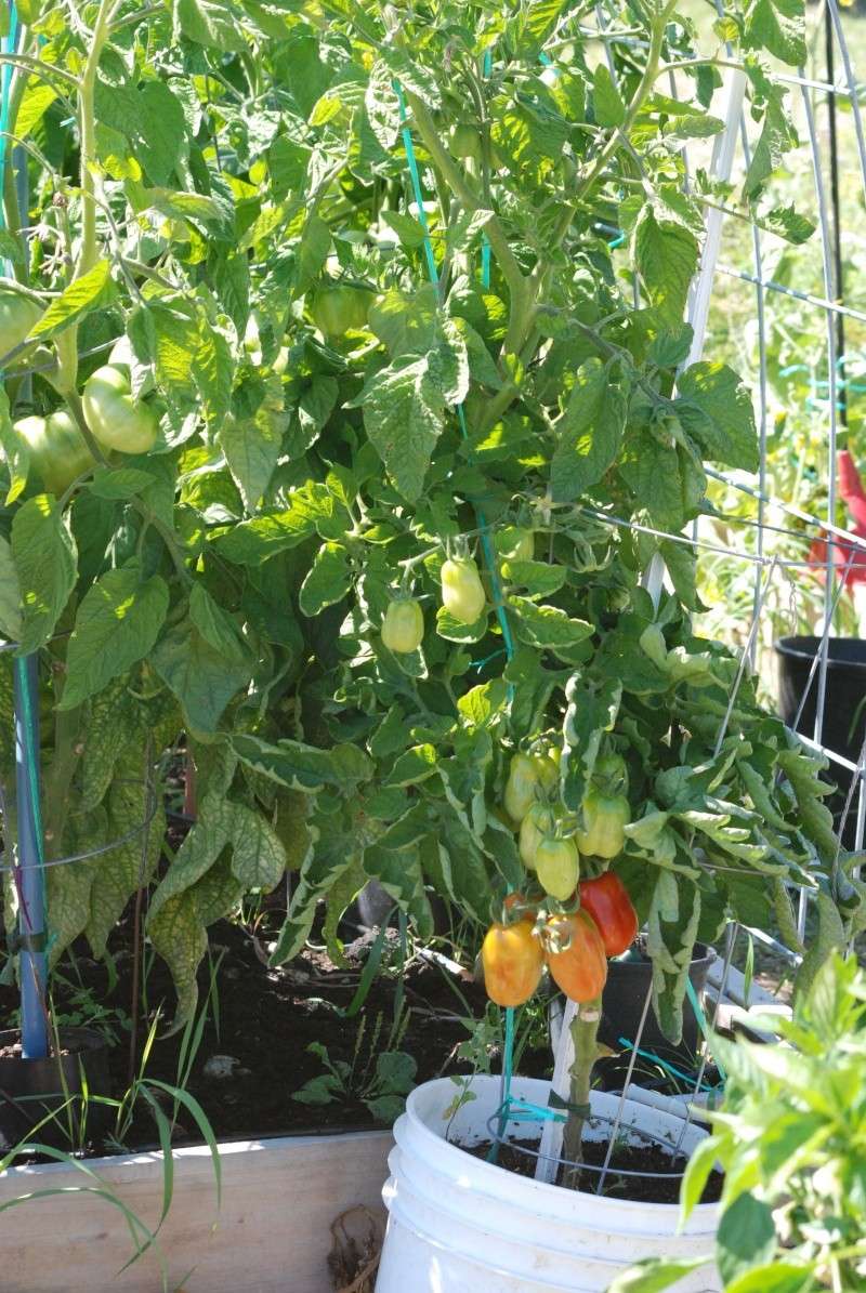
In this photo, of the point at <427, 990> and the orange ripening tomato at <609, 912>, the more distant one is the point at <427, 990>.
In this photo, of the yellow-orange tomato at <576, 955> and the point at <306, 1103>, the more distant one is the point at <306, 1103>.
The distance from the camera to the green tomato at <118, 412> comes out to 1.9 meters.
From the lens, the point at <102, 461> is about 2.0 meters away.
The distance from the green tomato at <118, 412> to the point at <427, 990> is 1.0 meters.
The picture puts the point at <664, 487> at a depth of 1.9 meters.
A string stretched from the point at <306, 1103> to the yellow-orange tomato at <576, 955> would measure 0.5 meters.
